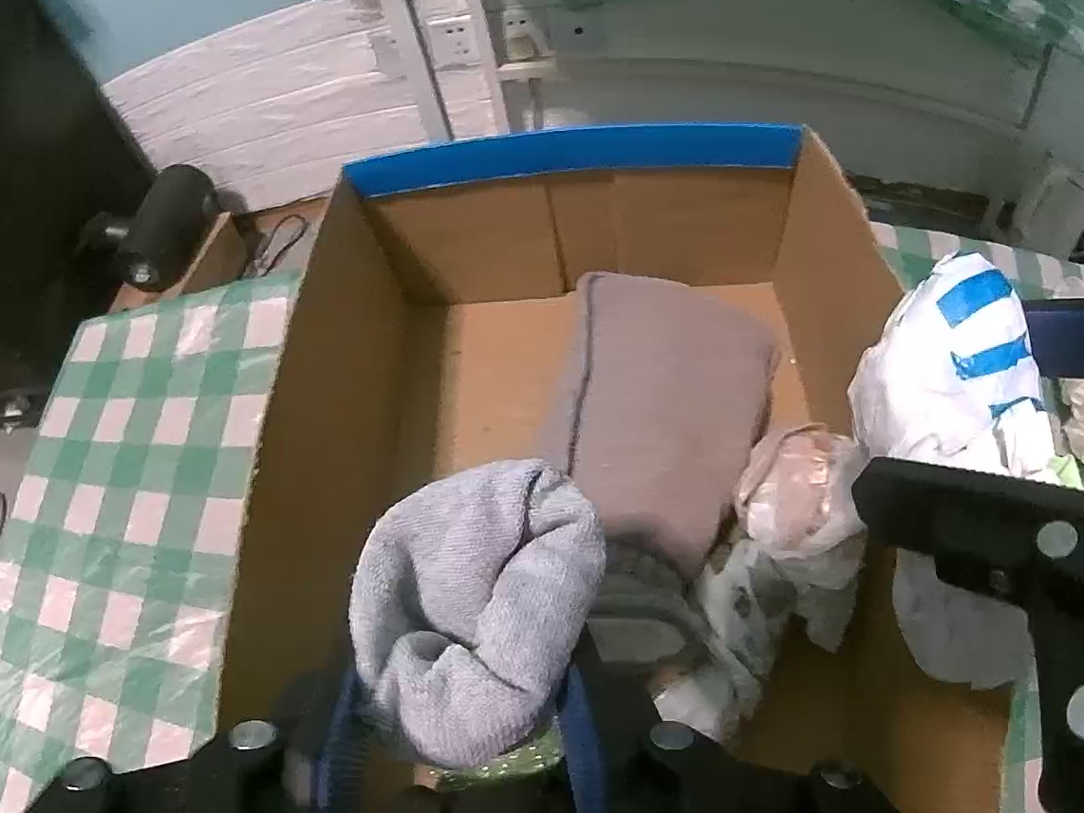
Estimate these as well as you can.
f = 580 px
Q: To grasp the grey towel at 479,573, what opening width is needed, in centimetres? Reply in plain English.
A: The estimated width of the grey towel at 479,573 is 4.4 centimetres.
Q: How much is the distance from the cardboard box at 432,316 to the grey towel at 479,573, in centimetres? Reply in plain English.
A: The grey towel at 479,573 lies at a distance from the cardboard box at 432,316 of about 25.4 centimetres.
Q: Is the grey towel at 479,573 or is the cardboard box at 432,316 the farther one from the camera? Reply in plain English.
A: Of the pair the grey towel at 479,573 and the cardboard box at 432,316, the one farther out is the cardboard box.
